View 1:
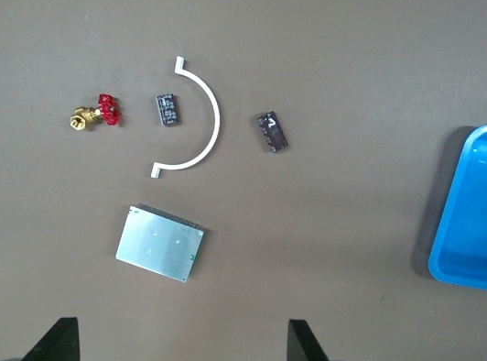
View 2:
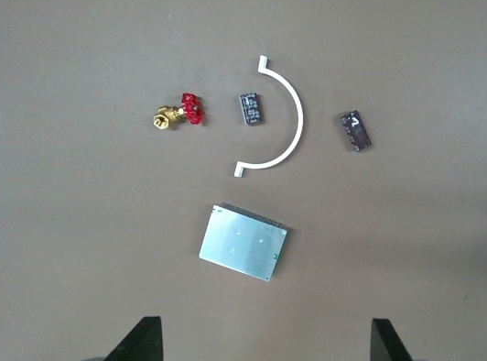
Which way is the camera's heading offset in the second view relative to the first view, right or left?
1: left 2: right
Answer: 1: left
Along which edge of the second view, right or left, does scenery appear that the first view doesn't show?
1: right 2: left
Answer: 2: left
